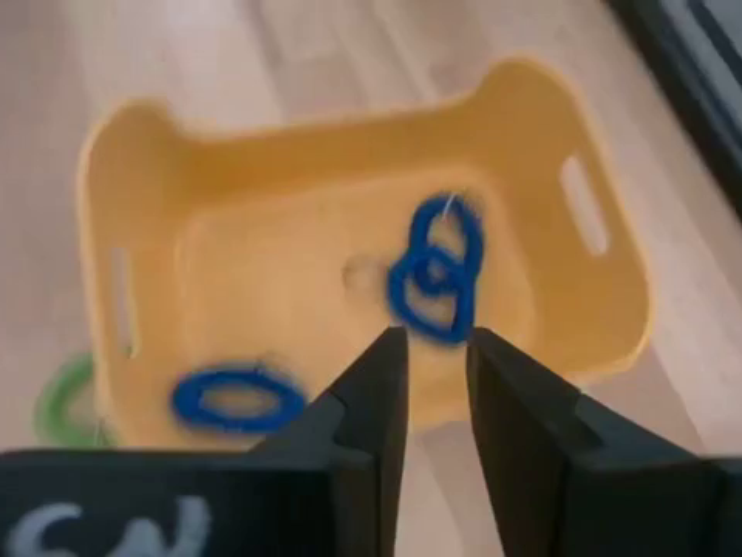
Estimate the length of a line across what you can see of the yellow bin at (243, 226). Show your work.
Real size ~ 21.2 cm
Edges: (87, 286), (626, 225)
Size in the image = sqrt((626 - 87)**2 + (286 - 225)**2) = 542 px
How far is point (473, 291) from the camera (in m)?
0.269
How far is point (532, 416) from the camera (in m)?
0.070
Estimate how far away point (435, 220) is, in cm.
28.2
